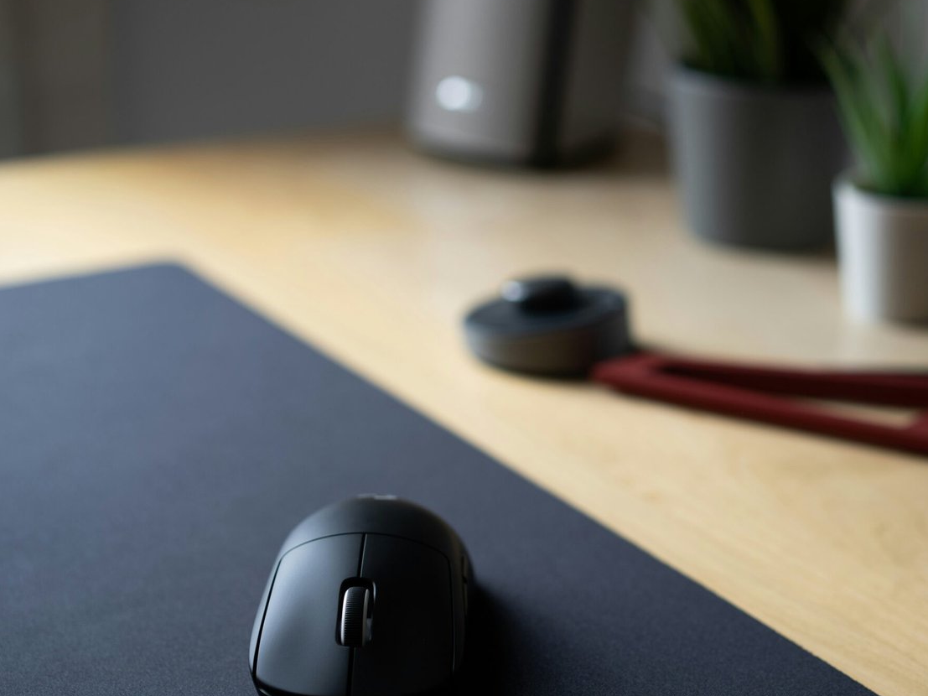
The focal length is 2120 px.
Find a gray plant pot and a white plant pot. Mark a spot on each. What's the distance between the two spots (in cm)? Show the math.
Gray plant pot: pixel (754, 161), depth ≈ 122.9 cm
White plant pot: pixel (896, 255), depth ≈ 112.4 cm
Difference in the image plane ≈ 9.2 cm
Depth difference = 122.9 - 112.4 = 10.5 cm
Total distance = √(difference in the image plane² + depth difference²) = √(9.2² + 10.5²) = 14.0 cm
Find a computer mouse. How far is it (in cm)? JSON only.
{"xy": [362, 606], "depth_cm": 78.6}
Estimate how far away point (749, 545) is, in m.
0.913
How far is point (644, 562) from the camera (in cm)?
89.3
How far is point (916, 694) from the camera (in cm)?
81.9
